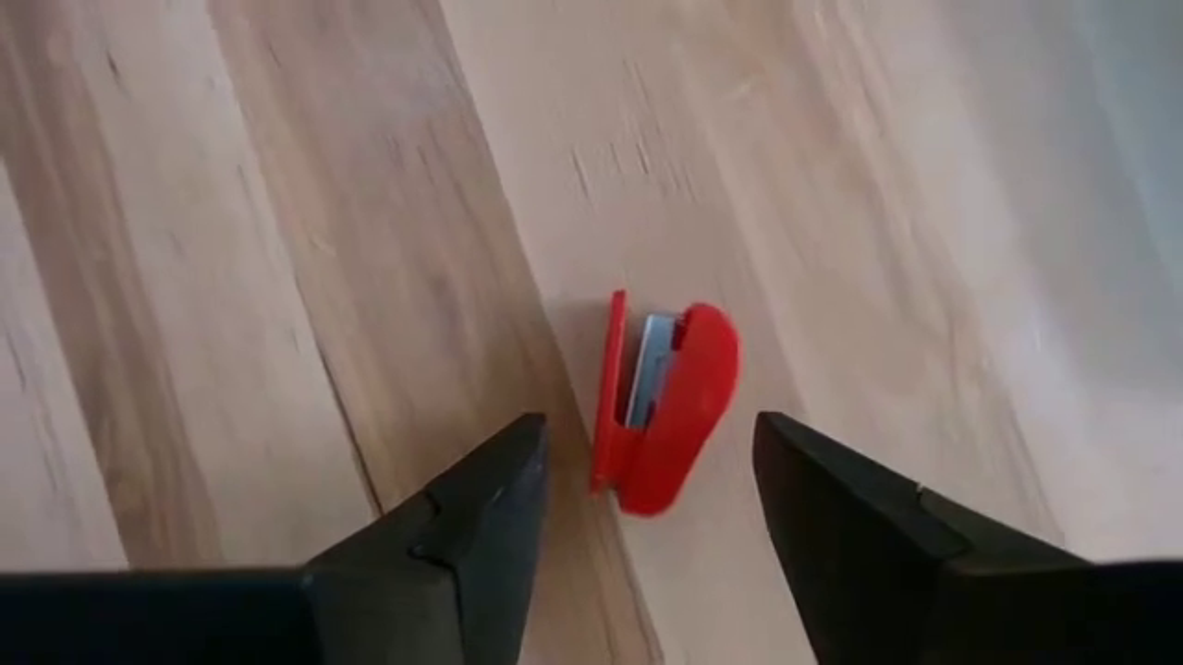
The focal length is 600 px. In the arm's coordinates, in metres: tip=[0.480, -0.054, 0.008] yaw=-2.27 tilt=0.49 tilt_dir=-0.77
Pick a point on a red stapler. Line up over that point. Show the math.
Red stapler: at (655, 425)
Going straight down, the gripper lands at: (661, 436)
Error right in the picture ~ -0.002 m
Error up in the picture ~ 0.002 m
Picture right, in the arm's axes = (cos(yaw), sin(yaw)) = (cos(-2.27), sin(-2.27)) = (-0.644, -0.765)
Picture up, in the arm's axes = (-sin(yaw), cos(yaw)) = (0.765, -0.644)
Move = error right * picture right + error up * picture up = -0.002 * (-0.644, -0.765) + 0.002 * (0.765, -0.644) = (0.003, 0.000) m
Target = tip + move = (0.480, -0.054) + (0.003, 0.000) = (0.483, -0.054) m
Distance to move = sqrt(0.003**2 + 0.000**2) = 0.003 m
Already lined up (within 0.02 m)? 0.003 < 0.02, so yes
